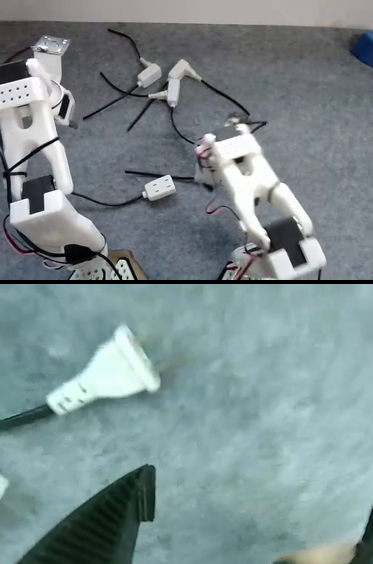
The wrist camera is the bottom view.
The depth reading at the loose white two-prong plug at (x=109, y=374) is 13 cm.
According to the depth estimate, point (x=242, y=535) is 19 cm from the camera.
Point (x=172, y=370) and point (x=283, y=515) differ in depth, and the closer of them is point (x=172, y=370).
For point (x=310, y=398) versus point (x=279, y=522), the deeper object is point (x=279, y=522).
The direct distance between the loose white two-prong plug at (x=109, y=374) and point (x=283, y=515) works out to 11 cm.
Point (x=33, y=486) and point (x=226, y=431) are 9 cm apart.
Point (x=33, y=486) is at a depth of 16 cm.
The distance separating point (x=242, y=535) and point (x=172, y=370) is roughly 10 cm.
